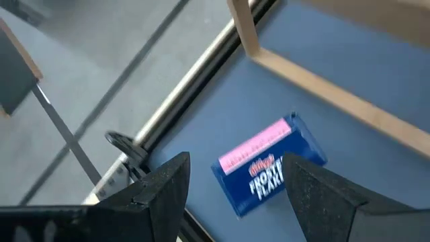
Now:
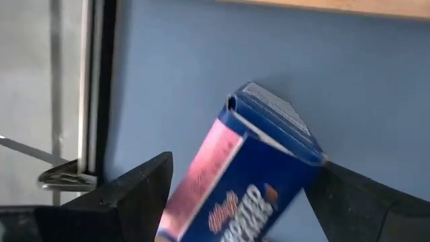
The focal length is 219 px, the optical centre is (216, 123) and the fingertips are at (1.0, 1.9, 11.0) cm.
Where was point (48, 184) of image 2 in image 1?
[113, 139]
